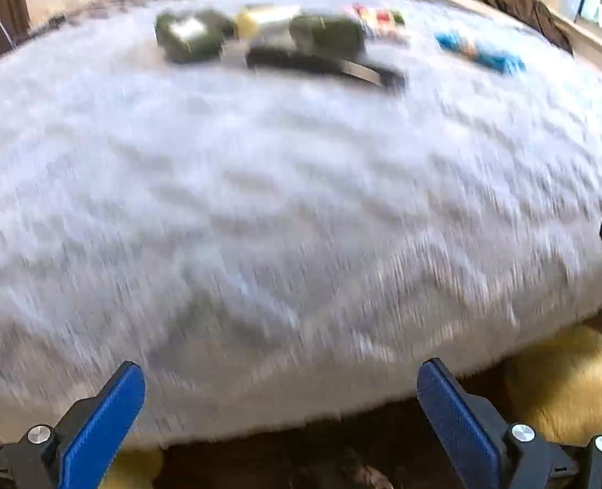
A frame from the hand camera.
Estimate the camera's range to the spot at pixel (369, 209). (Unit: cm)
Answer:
14.7
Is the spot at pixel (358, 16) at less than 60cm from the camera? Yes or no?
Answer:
Yes.
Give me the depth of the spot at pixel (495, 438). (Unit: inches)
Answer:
2.4
